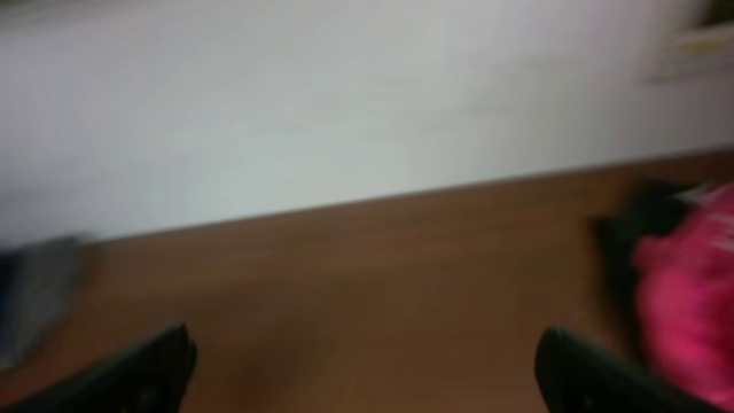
The camera is separated from the surface at 700,282 by 0.347 meters.
From the viewpoint of this photo, the surface at 126,54 is 0.472 meters away.
Going straight from the surface at 427,62 to the surface at 582,282 covers 0.331 meters.
The range offset of the surface at 532,189 beyond the surface at 400,65 is 0.075 meters.
The estimated depth of the surface at 237,320 from the camera is 0.500 meters.
